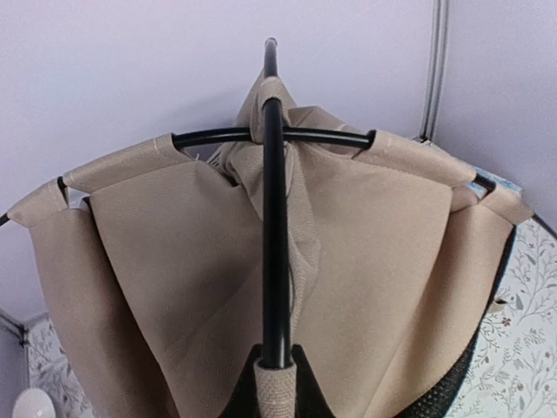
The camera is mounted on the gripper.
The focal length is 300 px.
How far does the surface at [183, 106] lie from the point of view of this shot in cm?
43.2 centimeters
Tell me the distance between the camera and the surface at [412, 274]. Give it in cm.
14.2 centimeters
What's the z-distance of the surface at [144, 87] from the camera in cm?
38.5 centimeters
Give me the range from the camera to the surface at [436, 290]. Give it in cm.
16.1 centimeters
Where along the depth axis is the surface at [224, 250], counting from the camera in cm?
13.4 centimeters
